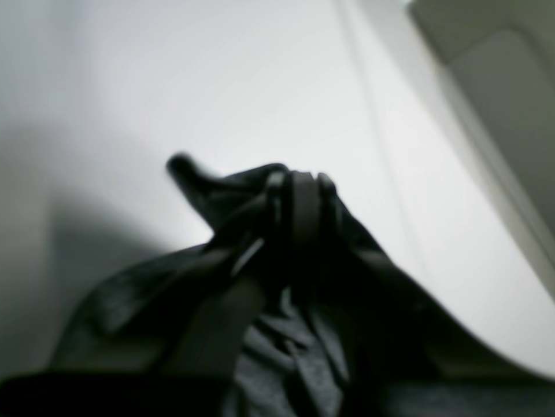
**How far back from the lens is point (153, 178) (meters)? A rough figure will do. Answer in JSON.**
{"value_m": 0.23}

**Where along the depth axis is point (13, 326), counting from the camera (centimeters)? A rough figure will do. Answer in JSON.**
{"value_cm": 17}

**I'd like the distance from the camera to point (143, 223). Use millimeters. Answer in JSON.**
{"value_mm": 214}

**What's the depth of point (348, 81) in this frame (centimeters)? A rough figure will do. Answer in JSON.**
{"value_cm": 37}

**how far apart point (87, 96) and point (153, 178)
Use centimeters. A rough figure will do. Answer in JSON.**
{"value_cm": 7}

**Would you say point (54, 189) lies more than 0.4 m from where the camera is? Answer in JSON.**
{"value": false}

